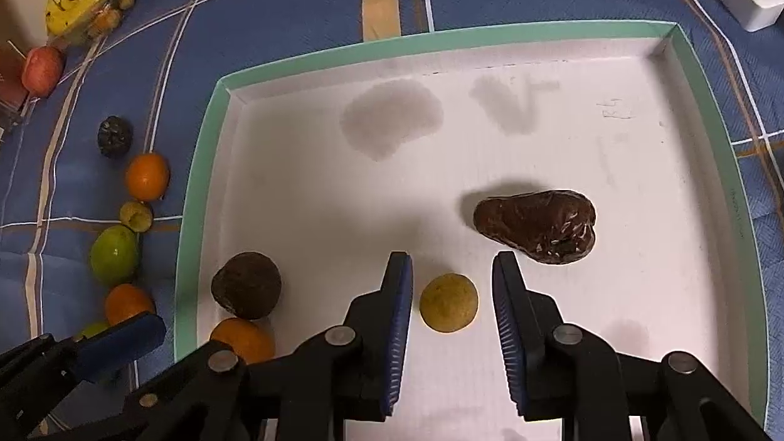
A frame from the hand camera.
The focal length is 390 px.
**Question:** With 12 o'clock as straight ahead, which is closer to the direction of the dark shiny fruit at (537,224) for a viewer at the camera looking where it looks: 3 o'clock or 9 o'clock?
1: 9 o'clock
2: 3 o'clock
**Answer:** 2

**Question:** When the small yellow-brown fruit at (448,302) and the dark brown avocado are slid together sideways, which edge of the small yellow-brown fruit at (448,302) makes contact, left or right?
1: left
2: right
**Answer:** 1

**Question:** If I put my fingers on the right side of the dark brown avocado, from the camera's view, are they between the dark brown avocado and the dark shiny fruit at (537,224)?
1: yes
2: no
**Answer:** 1

